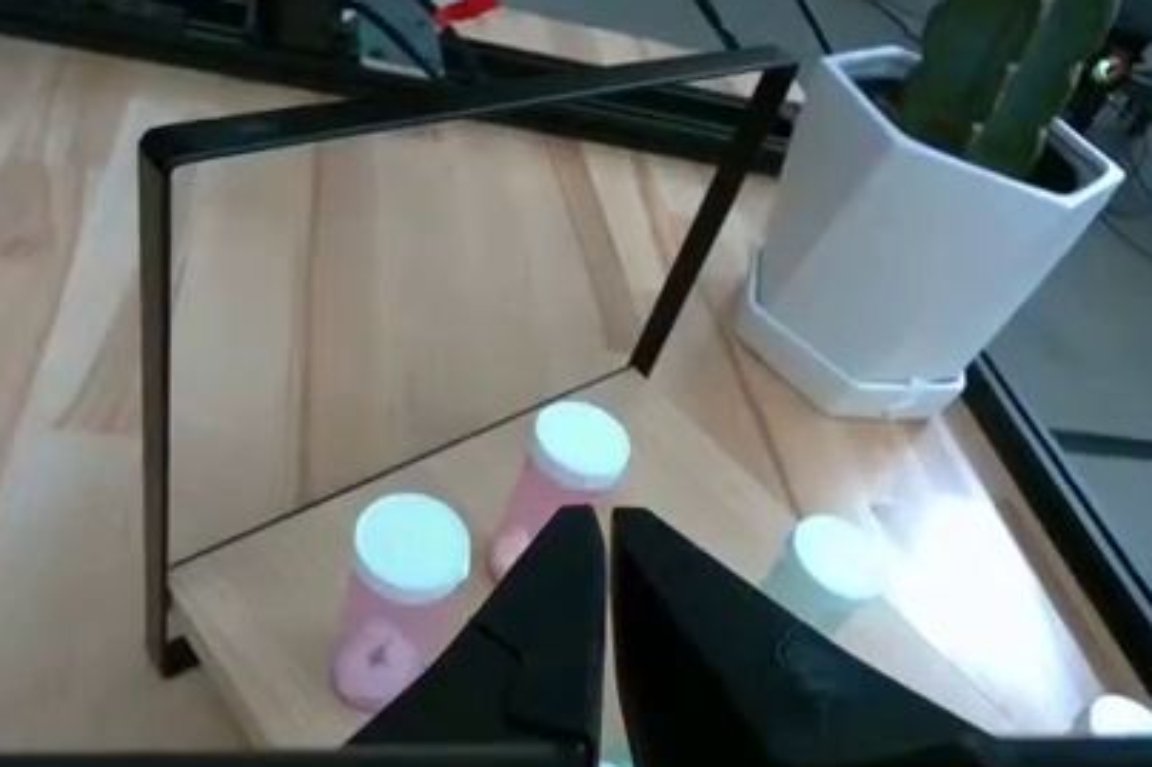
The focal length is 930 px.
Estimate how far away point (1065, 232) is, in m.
0.392
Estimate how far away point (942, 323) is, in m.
0.424
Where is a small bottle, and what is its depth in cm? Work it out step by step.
Pixel: (409, 571)
Edges: (346, 594), (447, 612)
Size in pixels = √((447 − 346)² + (612 − 594)²) = 103 px
True size ≈ 2.4 cm
Depth = focal length × true size ÷ size in pixels = 930 × 2.4 ÷ 103 = 21.7 cm
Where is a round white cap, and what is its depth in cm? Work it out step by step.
Pixel: (834, 548)
Edges: (791, 533), (883, 579)
Size in pixels = √((883 − 791)² + (579 − 533)²) = 103 px
True size ≈ 2.7 cm
Depth = focal length × true size ÷ size in pixels = 930 × 2.7 ÷ 103 = 24.4 cm
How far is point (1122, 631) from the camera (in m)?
0.400
